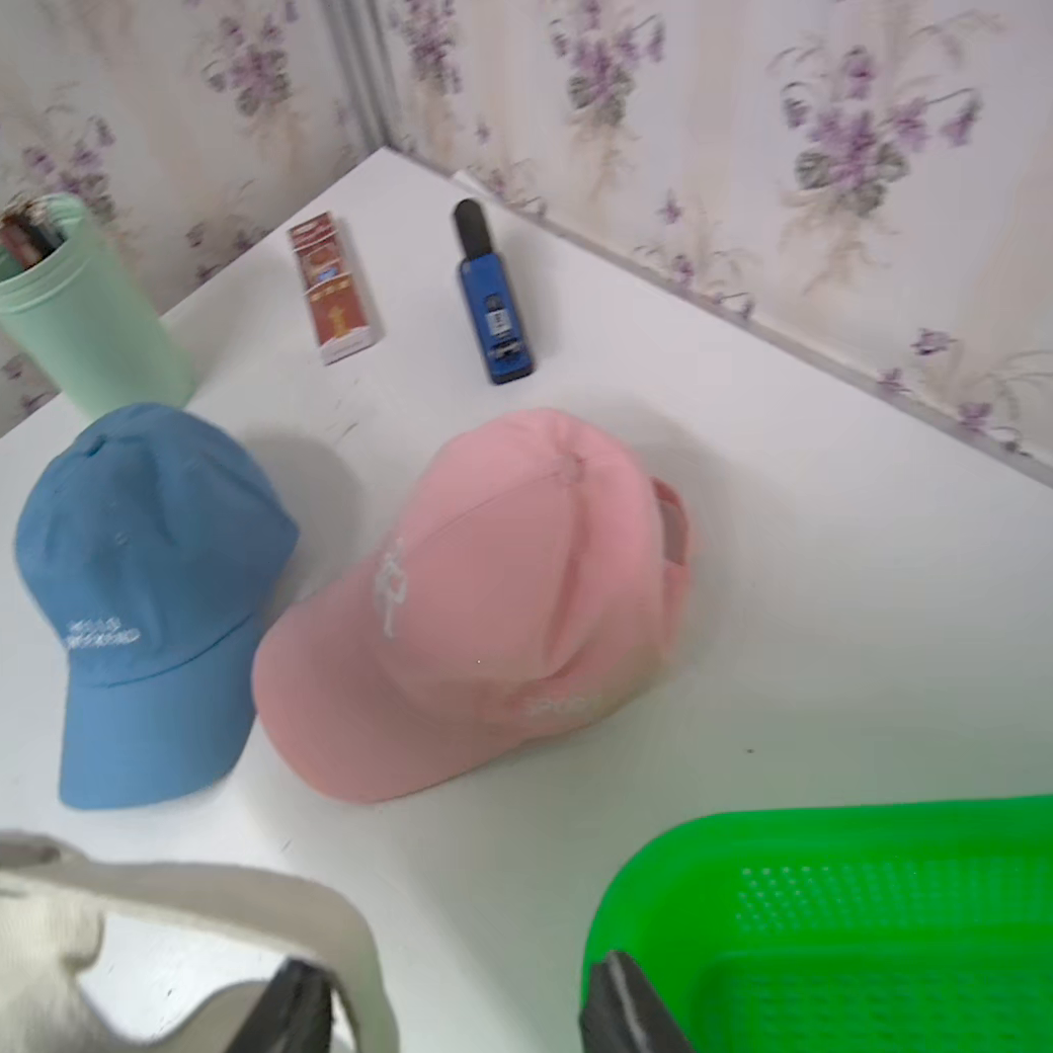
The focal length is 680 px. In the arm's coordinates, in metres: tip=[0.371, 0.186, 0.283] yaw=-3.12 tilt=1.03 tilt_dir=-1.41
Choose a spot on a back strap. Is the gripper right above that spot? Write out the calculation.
Back strap: pixel (361, 944)
Spot straight below the gripper: (581, 1031)
Offset right in the image ~ -0.017 m
Offset up in the image ~ 0.006 m
Image right, in the arm's axes = (cos(yaw), sin(yaw)) = (cos(-3.12), sin(-3.12)) = (-1.000, -0.022)
Image up, in the arm's axes = (-sin(yaw), cos(yaw)) = (0.022, -1.000)
Move = offset right * image right + offset up * image up = -0.017 * (-1.000, -0.022) + 0.006 * (0.022, -1.000) = (0.017, -0.006) m
Target = tip + move = (0.371, 0.186) + (0.017, -0.006) = (0.388, 0.180) m
Length of the move = sqrt(0.017**2 + (-0.006)**2) = 0.018 m
Lined up (within 0.02 m)? 0.018 < 0.02, so yes
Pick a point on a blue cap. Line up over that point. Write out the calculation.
Blue cap: pixel (142, 584)
Spot straight below the gripper: (581, 1031)
Offset right in the image ~ -0.237 m
Offset up in the image ~ 0.215 m
Image right, in the arm's axes = (cos(yaw), sin(yaw)) = (cos(-3.12), sin(-3.12)) = (-1.000, -0.022)
Image up, in the arm's axes = (-sin(yaw), cos(yaw)) = (0.022, -1.000)
Move = offset right * image right + offset up * image up = -0.237 * (-1.000, -0.022) + 0.215 * (0.022, -1.000) = (0.242, -0.210) m
Target = tip + move = (0.371, 0.186) + (0.242, -0.210) = (0.613, -0.024) m
Length of the move = sqrt(0.242**2 + (-0.210)**2) = 0.320 m
Lined up before the move (within 0.02 m)? 0.320 >= 0.02, so no
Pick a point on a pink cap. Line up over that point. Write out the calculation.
Pink cap: pixel (478, 617)
Spot straight below the gripper: (581, 1031)
Offset right in the image ~ -0.030 m
Offset up in the image ~ 0.169 m
Image right, in the arm's axes = (cos(yaw), sin(yaw)) = (cos(-3.12), sin(-3.12)) = (-1.000, -0.022)
Image up, in the arm's axes = (-sin(yaw), cos(yaw)) = (0.022, -1.000)
Move = offset right * image right + offset up * image up = -0.030 * (-1.000, -0.022) + 0.169 * (0.022, -1.000) = (0.034, -0.168) m
Target = tip + move = (0.371, 0.186) + (0.034, -0.168) = (0.405, 0.018) m
Length of the move = sqrt(0.034**2 + (-0.168)**2) = 0.171 m
Lined up before the move (within 0.02 m)? 0.171 >= 0.02, so no
